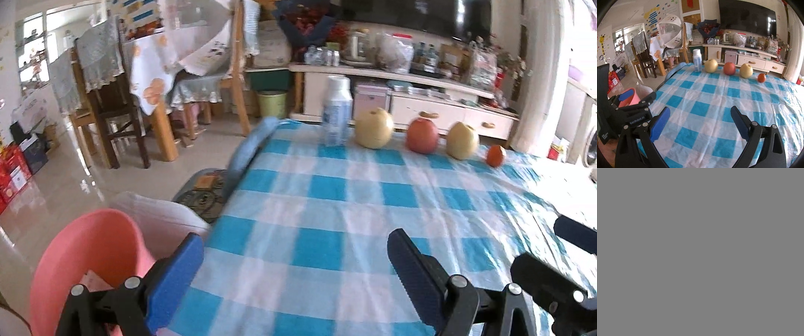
Query: Judging by depth only, is the white bottle at (697, 62) nearer to the viewer than the checked cloth at (713, 98)?
Result: no
Query: Distance of the spot at (695, 68) from the lens?
Result: approx. 18.4 inches
Query: The spot at (672, 36) and the spot at (728, 66): which is further from the camera?
Result: the spot at (672, 36)
Query: What distance separates the apple at (729, 68) from the camera?
Result: approx. 15.7 inches
